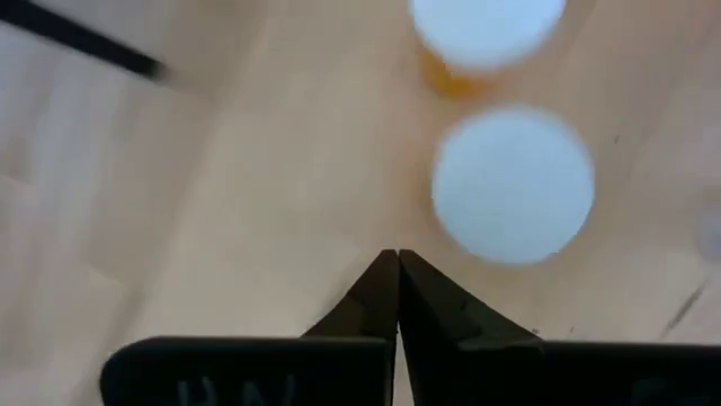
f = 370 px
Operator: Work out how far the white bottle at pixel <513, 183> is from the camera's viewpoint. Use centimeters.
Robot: 10.4
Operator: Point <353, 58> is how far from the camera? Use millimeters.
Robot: 172
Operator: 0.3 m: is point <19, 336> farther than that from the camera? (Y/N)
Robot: N
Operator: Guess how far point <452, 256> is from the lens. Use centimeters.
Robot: 17.2
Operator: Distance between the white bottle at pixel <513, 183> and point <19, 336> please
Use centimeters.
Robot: 26.9
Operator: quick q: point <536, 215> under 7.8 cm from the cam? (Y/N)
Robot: N
